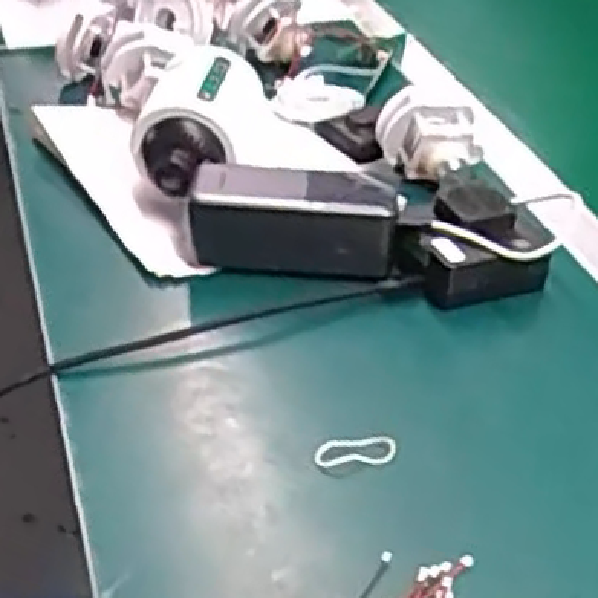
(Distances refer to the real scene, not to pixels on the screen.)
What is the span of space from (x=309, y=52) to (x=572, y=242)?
32.6cm

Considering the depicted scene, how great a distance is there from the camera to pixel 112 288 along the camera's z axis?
666 mm

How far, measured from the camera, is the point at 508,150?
2.515 feet

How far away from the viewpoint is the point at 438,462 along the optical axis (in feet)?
1.78

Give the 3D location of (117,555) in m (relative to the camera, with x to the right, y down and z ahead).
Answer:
(-0.084, 0.119, 0.483)

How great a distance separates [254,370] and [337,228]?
106 mm

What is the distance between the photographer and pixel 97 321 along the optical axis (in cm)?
65.5

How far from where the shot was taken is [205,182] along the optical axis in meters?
0.68

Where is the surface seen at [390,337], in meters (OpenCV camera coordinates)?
(0.054, 0.023, 0.627)

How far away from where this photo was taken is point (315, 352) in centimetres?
60.9

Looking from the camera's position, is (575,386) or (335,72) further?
(335,72)

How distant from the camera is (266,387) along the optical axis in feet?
1.91

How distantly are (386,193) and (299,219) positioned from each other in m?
0.06

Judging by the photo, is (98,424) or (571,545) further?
(98,424)

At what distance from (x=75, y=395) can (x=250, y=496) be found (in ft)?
0.41

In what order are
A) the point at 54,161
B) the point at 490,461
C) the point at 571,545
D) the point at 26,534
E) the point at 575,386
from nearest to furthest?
the point at 571,545
the point at 490,461
the point at 575,386
the point at 54,161
the point at 26,534

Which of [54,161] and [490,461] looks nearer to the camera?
[490,461]

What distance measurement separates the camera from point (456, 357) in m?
0.62

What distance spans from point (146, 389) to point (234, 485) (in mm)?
89

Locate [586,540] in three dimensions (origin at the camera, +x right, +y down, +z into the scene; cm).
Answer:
(13.5, 11.4, 49.5)

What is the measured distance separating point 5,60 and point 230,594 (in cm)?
59.1

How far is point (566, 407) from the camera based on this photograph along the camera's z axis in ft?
1.90

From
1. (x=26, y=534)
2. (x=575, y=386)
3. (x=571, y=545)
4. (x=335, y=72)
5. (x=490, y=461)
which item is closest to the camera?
(x=571, y=545)
